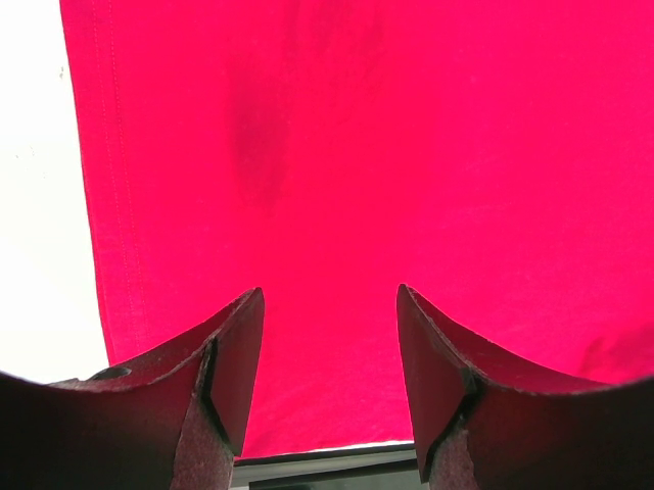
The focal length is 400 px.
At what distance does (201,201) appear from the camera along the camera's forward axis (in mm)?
225

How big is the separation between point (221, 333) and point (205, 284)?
15.2 cm

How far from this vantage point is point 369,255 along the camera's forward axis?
0.849 ft

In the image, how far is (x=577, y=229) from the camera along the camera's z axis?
0.935 ft

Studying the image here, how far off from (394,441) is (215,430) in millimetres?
281

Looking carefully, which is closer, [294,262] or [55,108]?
[55,108]

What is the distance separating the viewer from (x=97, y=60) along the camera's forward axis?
0.192 meters

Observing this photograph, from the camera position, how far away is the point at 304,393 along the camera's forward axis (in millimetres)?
290

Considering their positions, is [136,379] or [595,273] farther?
[595,273]

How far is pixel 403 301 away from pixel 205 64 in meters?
0.157

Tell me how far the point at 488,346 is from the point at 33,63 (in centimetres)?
23.0

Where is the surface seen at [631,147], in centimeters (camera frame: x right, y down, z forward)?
(20.3, -6.8, 26.9)

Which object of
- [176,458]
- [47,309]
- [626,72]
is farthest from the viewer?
[626,72]

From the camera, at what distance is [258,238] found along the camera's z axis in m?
0.240

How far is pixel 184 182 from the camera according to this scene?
220mm

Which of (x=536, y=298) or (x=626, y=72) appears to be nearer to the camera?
(x=626, y=72)

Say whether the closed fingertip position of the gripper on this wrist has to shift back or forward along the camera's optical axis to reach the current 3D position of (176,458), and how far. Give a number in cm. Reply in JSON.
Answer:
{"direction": "back", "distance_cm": 8.2}

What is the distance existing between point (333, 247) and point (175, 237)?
0.094 metres

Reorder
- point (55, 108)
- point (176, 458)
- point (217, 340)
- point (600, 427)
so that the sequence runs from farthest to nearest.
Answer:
1. point (55, 108)
2. point (217, 340)
3. point (176, 458)
4. point (600, 427)

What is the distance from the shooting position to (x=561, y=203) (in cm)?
27.4

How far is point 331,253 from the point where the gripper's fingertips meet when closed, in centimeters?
10.5

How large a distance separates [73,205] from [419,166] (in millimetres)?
197

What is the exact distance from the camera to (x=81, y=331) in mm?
239

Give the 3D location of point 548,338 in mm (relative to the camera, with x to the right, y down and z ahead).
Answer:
(174, 74, 320)

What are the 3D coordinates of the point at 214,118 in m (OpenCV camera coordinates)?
(-0.063, -0.068, 0.212)

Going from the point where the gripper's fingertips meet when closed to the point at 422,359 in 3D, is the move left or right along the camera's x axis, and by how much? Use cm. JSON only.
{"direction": "right", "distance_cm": 2.5}

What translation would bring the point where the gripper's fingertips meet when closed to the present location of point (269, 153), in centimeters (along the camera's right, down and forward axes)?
(-3.4, -7.1, 7.5)
